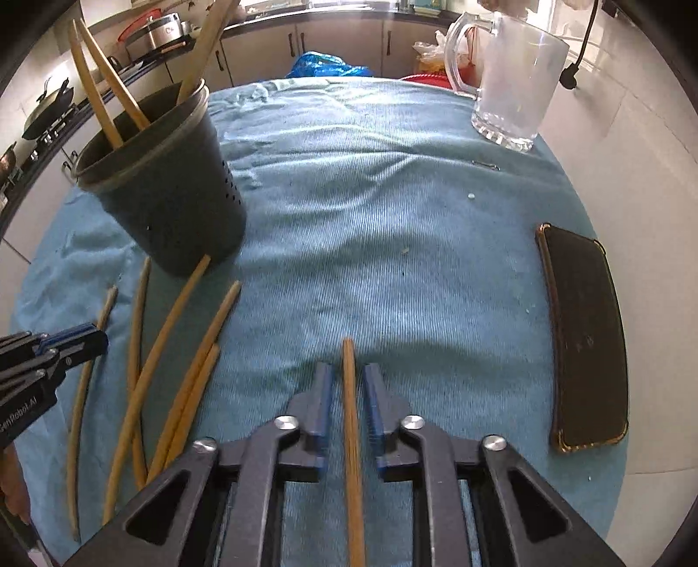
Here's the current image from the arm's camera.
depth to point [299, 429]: 8 centimetres
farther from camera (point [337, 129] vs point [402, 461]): Point [337, 129]
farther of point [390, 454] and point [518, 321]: Point [518, 321]
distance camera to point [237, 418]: 12 centimetres
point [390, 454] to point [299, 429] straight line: 3 centimetres
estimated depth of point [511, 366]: 12 centimetres
